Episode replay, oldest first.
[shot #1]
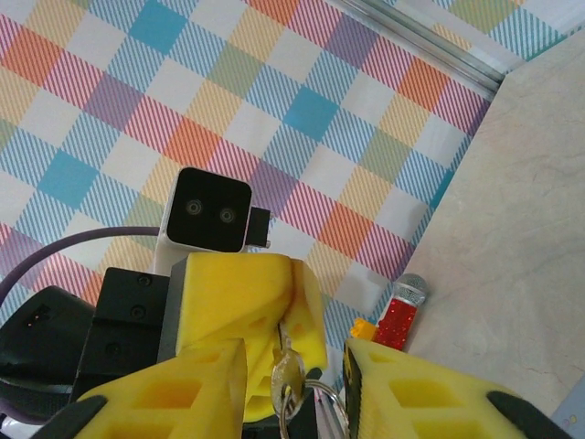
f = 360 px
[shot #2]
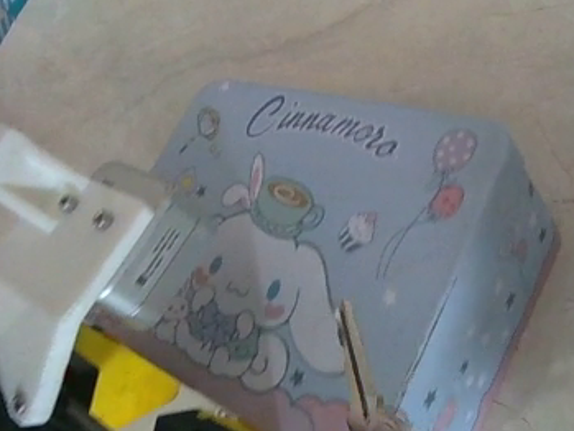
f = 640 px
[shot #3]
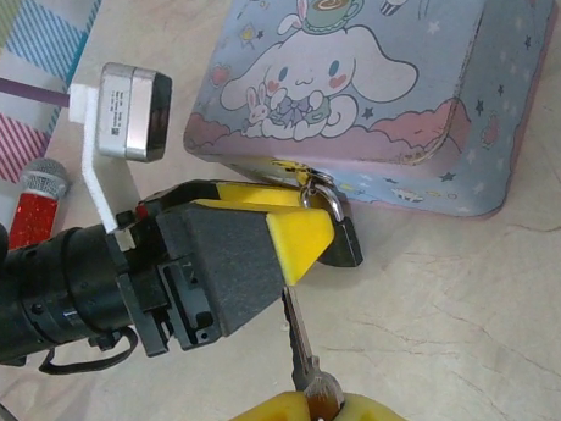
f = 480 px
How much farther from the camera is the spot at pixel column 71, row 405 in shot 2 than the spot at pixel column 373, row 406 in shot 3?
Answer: 4.5 inches
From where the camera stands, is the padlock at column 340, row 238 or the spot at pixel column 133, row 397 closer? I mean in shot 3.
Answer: the padlock at column 340, row 238
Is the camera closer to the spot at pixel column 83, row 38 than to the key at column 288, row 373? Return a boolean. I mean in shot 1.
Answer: false
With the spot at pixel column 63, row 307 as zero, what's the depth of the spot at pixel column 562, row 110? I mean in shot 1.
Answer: approx. 9.9 inches
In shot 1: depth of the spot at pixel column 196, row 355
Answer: approx. 3.2 inches
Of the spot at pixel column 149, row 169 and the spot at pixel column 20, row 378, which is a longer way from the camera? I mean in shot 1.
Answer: the spot at pixel column 149, row 169
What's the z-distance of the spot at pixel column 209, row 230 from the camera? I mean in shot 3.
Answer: approx. 7.3 inches
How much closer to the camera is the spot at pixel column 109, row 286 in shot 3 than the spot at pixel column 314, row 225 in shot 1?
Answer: 19.9 inches
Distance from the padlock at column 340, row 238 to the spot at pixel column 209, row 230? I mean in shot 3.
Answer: approx. 3.4 inches
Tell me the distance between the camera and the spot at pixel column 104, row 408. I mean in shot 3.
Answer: approx. 15.4 inches
